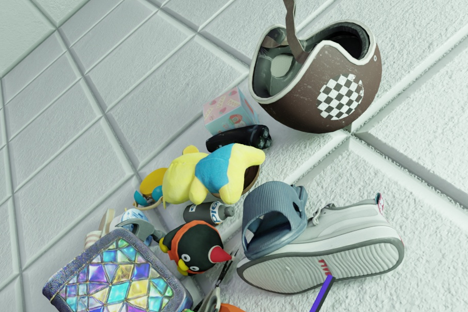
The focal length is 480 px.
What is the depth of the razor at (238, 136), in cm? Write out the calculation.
Opposite edges: (205, 142), (271, 138)
Actual span across the line of sight ≈ 14.1 cm
Span in pixels = sqrt((271 - 205)^2 + (142 - 138)^2) = 66 px
Depth = focal length * actual span / span in pixels = 480 * 14.1 / 66 = 102.5 cm
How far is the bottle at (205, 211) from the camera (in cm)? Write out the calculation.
Opposite edges: (183, 213), (234, 213)
Actual span across the line of sight ≈ 10.1 cm
Span in pixels = 234 - 183 = 51 px
Depth = focal length * actual span / span in pixels = 480 * 10.1 / 51 = 95.1 cm
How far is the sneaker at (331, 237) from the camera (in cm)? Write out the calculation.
Opposite edges: (237, 270), (397, 232)
Actual span across the line of sight ≈ 25.9 cm
Span in pixels = sqrt((397 - 237)^2 + (270 - 232)^2) = 164 px
Depth = focal length * actual span / span in pixels = 480 * 25.9 / 164 = 75.8 cm
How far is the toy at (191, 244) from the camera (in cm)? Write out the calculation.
Opposite edges: (170, 260), (219, 233)
Actual span across the line of sight ≈ 10.0 cm
Span in pixels = sqrt((219 - 170)^2 + (260 - 233)^2) = 56 px
Depth = focal length * actual span / span in pixels = 480 * 10.0 / 56 = 85.7 cm
